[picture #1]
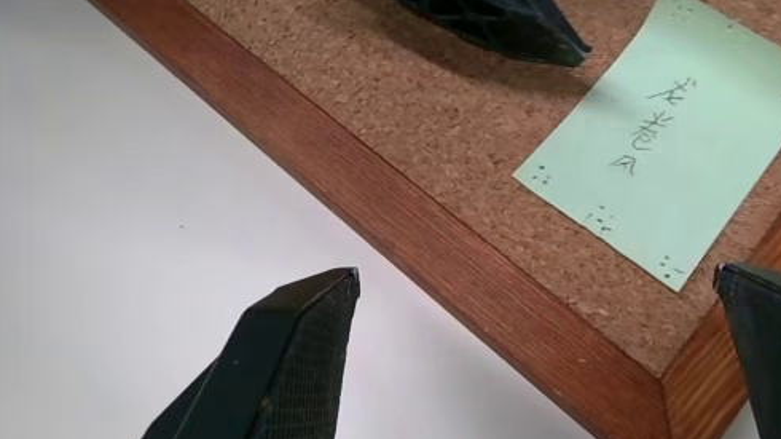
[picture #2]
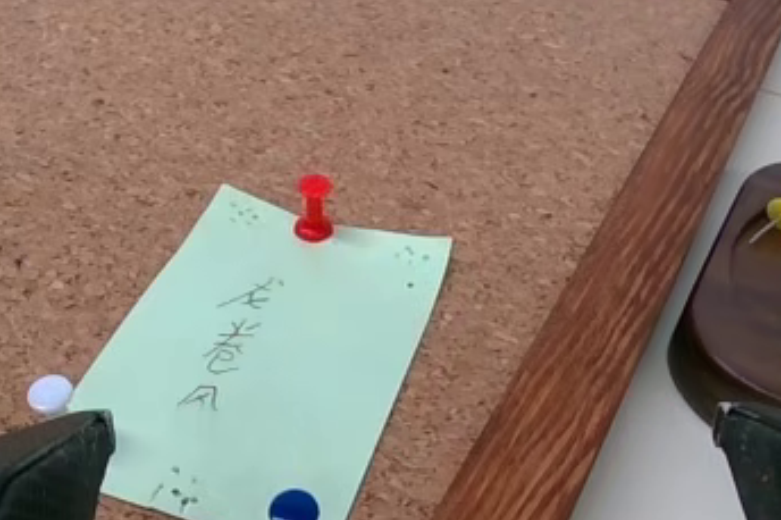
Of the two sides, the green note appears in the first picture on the right.
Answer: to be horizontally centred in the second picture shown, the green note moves right.
